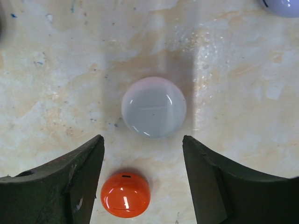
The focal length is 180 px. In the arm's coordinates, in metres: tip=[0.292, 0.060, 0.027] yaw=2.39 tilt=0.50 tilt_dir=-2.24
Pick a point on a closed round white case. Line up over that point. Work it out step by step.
Closed round white case: pixel (154, 106)
Going straight down, the gripper lands at: (145, 130)
Error right in the image ≈ 0.007 m
Error up in the image ≈ 0.030 m
Image right, in the arm's axes = (cos(yaw), sin(yaw)) = (cos(2.39), sin(2.39)) = (-0.731, 0.683)
Image up, in the arm's axes = (-sin(yaw), cos(yaw)) = (-0.683, -0.731)
Move = error right · image right + error up · image up = 0.007 · (-0.731, 0.683) + 0.030 · (-0.683, -0.731) = (-0.026, -0.017) m
New position = tip + move = (0.292, 0.060) + (-0.026, -0.017) = (0.266, 0.043) m
Length of the move = √((-0.026)² + (-0.017)²) = 0.031 m
Lined up already (within 0.02 m)? 0.031 ≥ 0.02, so no
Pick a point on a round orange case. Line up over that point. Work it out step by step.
Round orange case: pixel (125, 194)
Going straight down, the gripper lands at: (145, 130)
Error right in the image ≈ -0.018 m
Error up in the image ≈ -0.059 m
Image right, in the arm's axes = (cos(yaw), sin(yaw)) = (cos(2.39), sin(2.39)) = (-0.731, 0.683)
Image up, in the arm's axes = (-sin(yaw), cos(yaw)) = (-0.683, -0.731)
Move = error right · image right + error up · image up = -0.018 · (-0.731, 0.683) + (-0.059) · (-0.683, -0.731) = (0.053, 0.031) m
New position = tip + move = (0.292, 0.060) + (0.053, 0.031) = (0.345, 0.091) m
Length of the move = √(0.053² + 0.031²) = 0.061 m
Lined up already (within 0.02 m)? 0.061 ≥ 0.02, so no
